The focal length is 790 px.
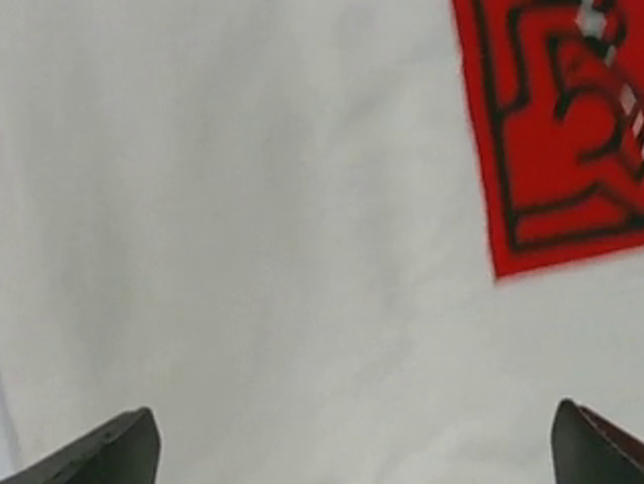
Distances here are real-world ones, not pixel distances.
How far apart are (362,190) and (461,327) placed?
3.11 inches

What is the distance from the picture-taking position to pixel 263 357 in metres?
0.334

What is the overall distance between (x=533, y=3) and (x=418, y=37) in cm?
6.3

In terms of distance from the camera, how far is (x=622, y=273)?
39.2 cm

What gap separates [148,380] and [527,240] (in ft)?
0.610

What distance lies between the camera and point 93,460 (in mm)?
113

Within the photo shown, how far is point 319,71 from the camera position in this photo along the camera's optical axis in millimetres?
344

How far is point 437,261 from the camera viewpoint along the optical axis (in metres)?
0.360

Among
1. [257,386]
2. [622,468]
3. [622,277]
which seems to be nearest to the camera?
[622,468]

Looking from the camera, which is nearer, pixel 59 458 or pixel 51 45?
pixel 59 458

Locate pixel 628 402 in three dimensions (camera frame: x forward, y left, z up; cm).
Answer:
(39.4, -15.8, -8.2)

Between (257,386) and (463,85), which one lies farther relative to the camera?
(463,85)

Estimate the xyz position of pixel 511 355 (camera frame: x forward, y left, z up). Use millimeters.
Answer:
(372, -91, -55)

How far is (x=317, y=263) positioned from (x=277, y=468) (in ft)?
0.296

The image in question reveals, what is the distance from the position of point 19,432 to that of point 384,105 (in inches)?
7.95

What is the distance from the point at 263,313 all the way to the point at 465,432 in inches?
4.45

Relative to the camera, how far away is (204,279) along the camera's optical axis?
32.6 cm

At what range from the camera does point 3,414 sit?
30.1cm

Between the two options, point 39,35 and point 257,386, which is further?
point 257,386

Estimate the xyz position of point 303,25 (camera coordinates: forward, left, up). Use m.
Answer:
(0.342, 0.007, 0.090)

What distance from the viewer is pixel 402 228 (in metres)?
0.354

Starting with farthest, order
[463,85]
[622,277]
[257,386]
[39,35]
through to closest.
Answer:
[622,277] > [463,85] > [257,386] > [39,35]

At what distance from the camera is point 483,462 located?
366 millimetres
